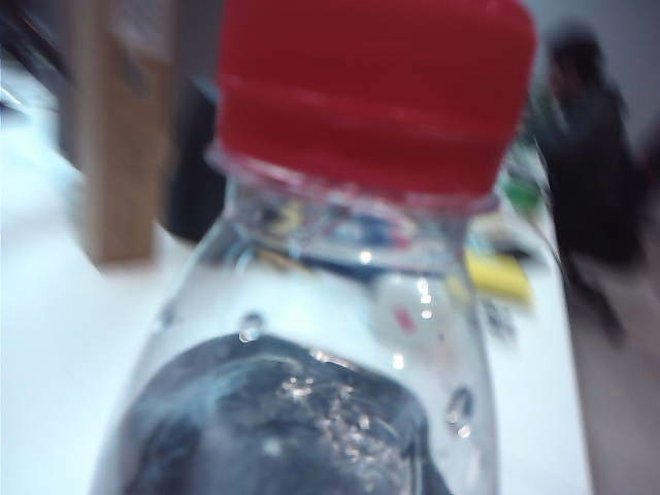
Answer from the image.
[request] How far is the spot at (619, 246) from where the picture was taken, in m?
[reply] 1.92 m
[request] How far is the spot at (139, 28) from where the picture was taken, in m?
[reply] 0.42 m
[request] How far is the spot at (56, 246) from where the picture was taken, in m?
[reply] 0.52 m
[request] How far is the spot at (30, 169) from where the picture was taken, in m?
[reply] 0.66 m
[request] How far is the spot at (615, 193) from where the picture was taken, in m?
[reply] 1.85 m
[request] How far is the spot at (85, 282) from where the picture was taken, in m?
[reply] 0.48 m
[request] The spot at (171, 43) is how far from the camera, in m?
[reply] 0.44 m
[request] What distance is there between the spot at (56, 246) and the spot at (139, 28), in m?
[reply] 0.26 m
